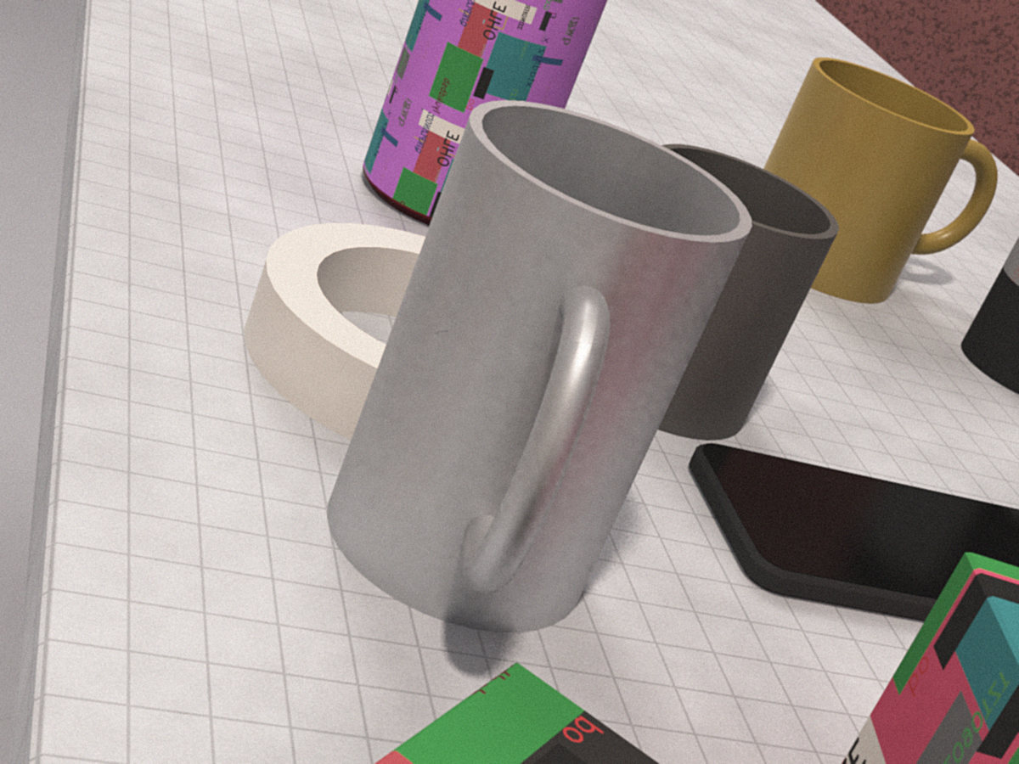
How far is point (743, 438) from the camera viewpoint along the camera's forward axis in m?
0.545

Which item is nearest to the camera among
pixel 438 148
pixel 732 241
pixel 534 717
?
pixel 534 717

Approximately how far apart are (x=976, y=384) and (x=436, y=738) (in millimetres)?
430

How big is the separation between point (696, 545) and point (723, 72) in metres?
0.595

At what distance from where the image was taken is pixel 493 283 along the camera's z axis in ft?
1.173

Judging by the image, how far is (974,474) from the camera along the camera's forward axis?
58.9 centimetres

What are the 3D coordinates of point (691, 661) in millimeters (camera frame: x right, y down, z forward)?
(47, 72, 415)

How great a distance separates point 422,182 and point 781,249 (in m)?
0.158

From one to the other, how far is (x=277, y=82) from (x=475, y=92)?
14.1 centimetres

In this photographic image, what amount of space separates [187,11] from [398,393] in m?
0.408

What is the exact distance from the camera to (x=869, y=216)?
690 millimetres

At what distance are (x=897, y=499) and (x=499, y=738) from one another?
0.254 metres

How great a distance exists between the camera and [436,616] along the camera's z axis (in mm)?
391

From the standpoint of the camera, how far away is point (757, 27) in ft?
3.841

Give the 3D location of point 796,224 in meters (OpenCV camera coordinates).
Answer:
(0.097, -0.053, 0.546)

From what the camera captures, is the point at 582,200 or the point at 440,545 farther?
the point at 582,200

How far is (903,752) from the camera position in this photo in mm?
317

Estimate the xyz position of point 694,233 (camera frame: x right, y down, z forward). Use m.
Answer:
(0.046, -0.037, 0.400)

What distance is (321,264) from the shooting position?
490 mm

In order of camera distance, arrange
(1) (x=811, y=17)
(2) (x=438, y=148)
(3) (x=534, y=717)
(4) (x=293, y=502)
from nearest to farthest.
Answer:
(3) (x=534, y=717) → (4) (x=293, y=502) → (2) (x=438, y=148) → (1) (x=811, y=17)

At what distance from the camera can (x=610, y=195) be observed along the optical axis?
0.412 meters

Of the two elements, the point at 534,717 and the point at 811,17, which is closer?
the point at 534,717
